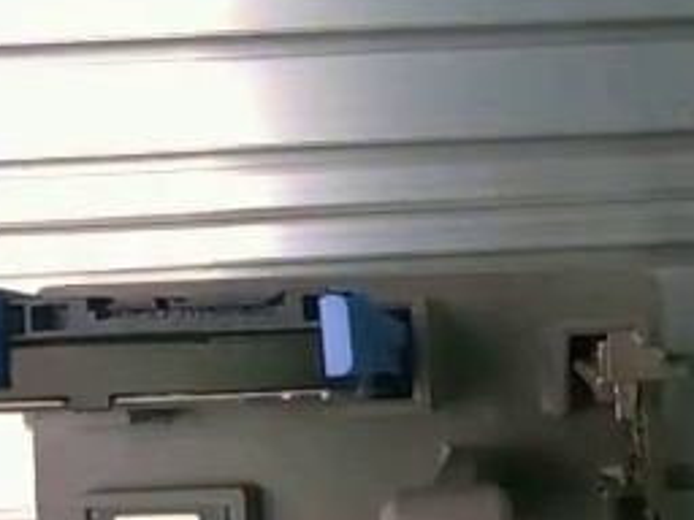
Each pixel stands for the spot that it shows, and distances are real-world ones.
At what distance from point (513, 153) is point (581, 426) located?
9.9 cm

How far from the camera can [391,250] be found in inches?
15.07

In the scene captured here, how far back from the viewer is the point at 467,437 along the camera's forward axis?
1.204ft

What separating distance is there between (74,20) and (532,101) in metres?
0.162

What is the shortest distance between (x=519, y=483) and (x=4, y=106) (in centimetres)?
22.3

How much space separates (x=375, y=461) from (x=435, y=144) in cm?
11.3

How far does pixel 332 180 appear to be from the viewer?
0.388 meters

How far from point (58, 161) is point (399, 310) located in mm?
143

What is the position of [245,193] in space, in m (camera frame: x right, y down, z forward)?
(-0.034, -0.022, 0.392)

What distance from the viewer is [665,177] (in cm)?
37.1

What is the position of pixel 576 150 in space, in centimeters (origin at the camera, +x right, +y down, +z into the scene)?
(8.1, -3.9, 37.6)

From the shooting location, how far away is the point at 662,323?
36.6 centimetres

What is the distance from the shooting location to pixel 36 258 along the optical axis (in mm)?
401

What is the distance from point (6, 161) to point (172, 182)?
0.192ft

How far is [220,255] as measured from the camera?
39.1cm

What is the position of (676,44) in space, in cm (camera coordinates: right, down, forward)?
(11.5, -7.6, 37.4)

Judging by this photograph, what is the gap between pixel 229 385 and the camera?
22.7 centimetres

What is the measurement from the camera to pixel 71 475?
0.383m
